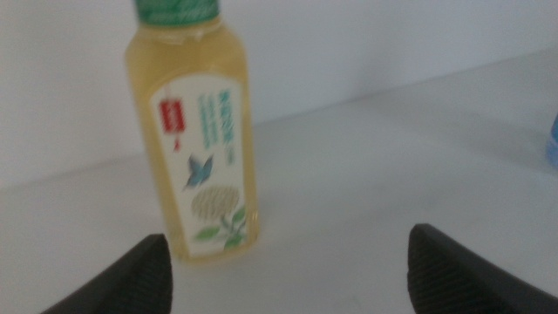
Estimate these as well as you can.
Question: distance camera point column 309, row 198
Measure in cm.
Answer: roughly 33 centimetres

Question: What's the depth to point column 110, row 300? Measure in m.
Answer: roughly 0.08 metres

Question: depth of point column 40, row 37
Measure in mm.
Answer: roughly 294 millimetres

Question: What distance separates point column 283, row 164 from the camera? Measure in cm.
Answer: roughly 37 centimetres

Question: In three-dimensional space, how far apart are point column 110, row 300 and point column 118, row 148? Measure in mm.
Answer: roughly 308 millimetres

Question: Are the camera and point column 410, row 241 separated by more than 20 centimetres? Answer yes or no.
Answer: no

